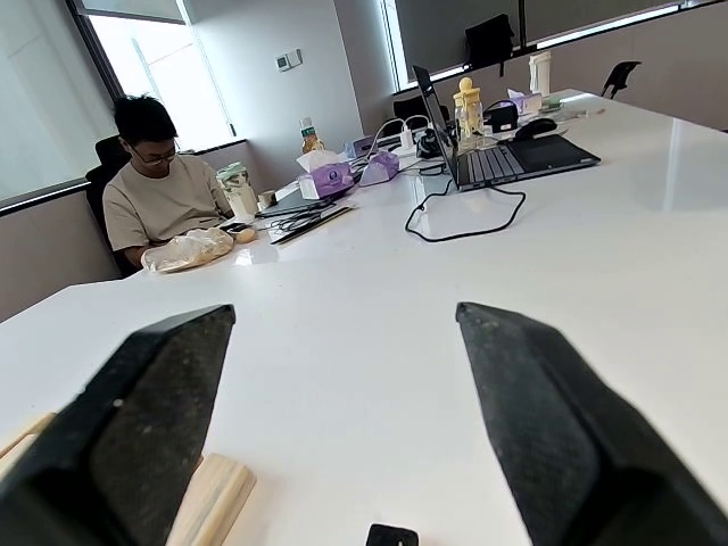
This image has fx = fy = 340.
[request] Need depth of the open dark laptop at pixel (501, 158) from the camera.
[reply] 30.7 inches
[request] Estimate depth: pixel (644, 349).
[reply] 9.4 inches
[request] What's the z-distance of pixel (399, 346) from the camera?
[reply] 12.3 inches
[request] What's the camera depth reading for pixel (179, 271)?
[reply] 28.5 inches
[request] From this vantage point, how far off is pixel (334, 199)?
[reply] 35.7 inches
